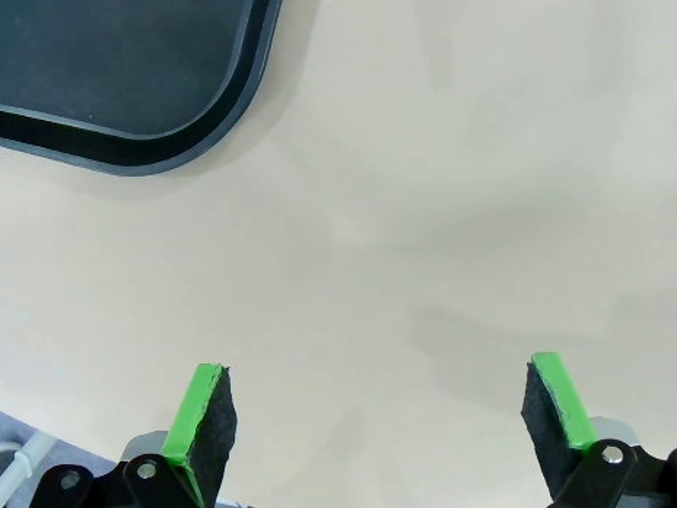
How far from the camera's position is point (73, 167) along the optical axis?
0.222 metres

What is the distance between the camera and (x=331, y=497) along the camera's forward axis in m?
0.260

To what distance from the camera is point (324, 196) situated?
0.712ft

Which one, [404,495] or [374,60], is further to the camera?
[404,495]

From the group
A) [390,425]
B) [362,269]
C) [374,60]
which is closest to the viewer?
[374,60]

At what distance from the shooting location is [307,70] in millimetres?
204

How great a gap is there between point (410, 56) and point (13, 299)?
230mm

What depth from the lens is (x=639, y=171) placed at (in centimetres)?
20.4

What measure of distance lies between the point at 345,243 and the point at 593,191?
0.360ft

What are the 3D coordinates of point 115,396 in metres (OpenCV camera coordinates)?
(-0.116, 0.075, 0.253)

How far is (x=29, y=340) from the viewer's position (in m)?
0.249

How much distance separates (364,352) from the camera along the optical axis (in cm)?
23.5

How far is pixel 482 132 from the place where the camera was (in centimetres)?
20.5

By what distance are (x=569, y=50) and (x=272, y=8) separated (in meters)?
0.123

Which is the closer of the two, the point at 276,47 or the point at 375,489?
the point at 276,47

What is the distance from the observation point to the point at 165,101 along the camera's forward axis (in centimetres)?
20.9

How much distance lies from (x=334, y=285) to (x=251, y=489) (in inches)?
4.98

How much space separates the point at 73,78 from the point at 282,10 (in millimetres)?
99

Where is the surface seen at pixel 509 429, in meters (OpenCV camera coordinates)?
(0.083, 0.088, 0.242)

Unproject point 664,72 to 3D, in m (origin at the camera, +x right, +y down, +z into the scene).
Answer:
(0.143, -0.079, 0.191)

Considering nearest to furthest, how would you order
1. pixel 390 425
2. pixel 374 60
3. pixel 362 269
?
1. pixel 374 60
2. pixel 362 269
3. pixel 390 425

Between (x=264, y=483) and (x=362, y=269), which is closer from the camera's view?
(x=362, y=269)

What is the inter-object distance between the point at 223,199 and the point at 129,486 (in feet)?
0.485
